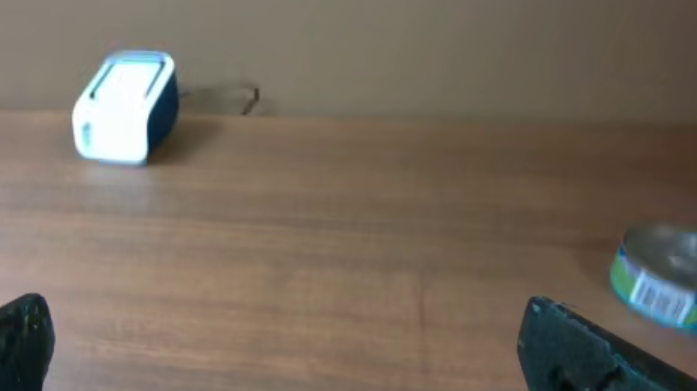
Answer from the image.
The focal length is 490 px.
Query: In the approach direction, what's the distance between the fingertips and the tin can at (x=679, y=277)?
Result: 188 mm ahead.
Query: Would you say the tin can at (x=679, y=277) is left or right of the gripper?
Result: For the tin can at (x=679, y=277), it's right.
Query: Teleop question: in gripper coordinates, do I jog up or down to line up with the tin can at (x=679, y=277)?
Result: It's down in the gripper's frame.
